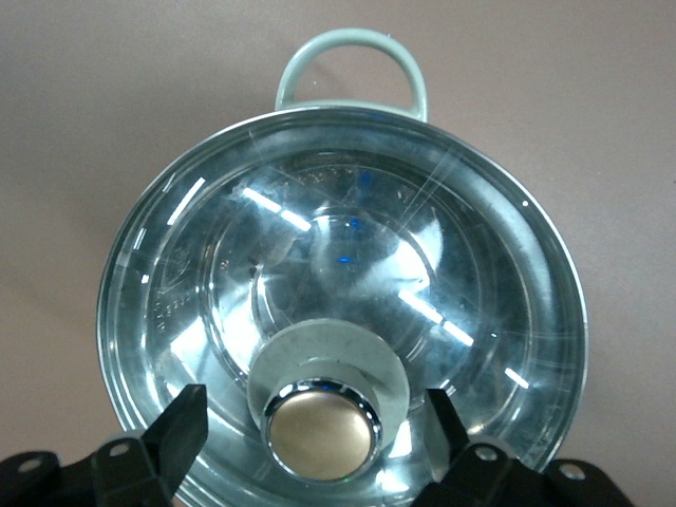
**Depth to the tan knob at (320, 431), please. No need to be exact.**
The camera is 15 cm from the tan knob at (320, 431).

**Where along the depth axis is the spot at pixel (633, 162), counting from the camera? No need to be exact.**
Its depth is about 30 cm.

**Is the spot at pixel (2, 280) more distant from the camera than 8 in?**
Yes.

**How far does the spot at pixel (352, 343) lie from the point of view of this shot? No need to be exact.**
17 cm or so.

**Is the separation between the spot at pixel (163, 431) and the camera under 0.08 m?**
No.

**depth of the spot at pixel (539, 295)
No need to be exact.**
Roughly 19 cm from the viewpoint.

